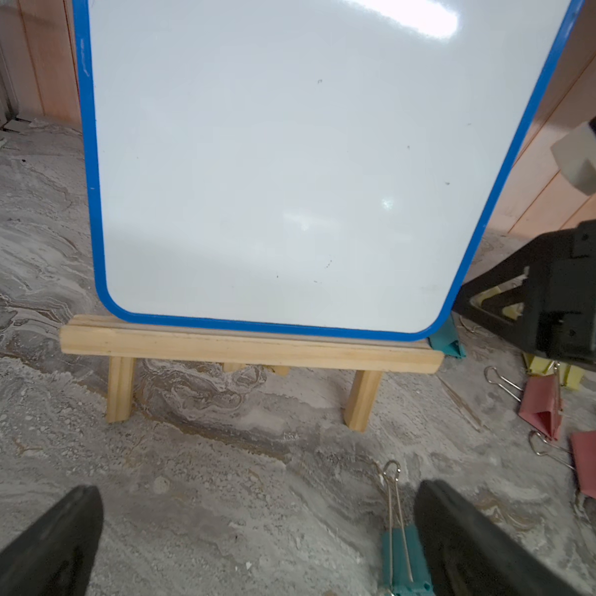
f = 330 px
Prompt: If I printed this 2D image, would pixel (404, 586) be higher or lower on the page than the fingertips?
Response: lower

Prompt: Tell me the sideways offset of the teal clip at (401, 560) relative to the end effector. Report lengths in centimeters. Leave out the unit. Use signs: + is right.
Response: 8.4

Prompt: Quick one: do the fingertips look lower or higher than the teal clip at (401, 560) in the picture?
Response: higher

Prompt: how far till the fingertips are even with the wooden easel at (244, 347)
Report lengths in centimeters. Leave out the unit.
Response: 9.3

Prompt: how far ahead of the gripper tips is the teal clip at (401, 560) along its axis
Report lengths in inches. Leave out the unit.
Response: 1.9

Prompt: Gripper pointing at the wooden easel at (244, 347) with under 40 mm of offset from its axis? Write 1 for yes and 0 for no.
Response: 1

